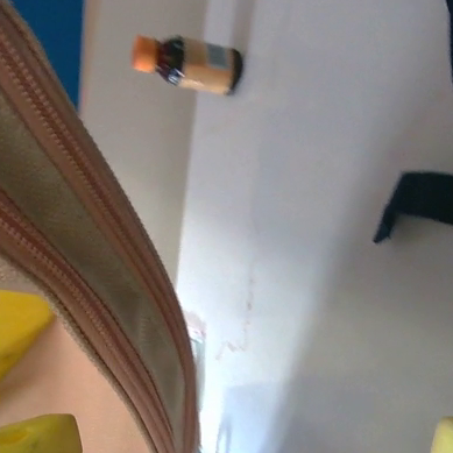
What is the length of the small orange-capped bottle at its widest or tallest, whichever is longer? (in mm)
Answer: Best guess, 104 mm.
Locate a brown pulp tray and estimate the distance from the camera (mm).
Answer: I can't answer that: there isn't a brown pulp tray in the photo.
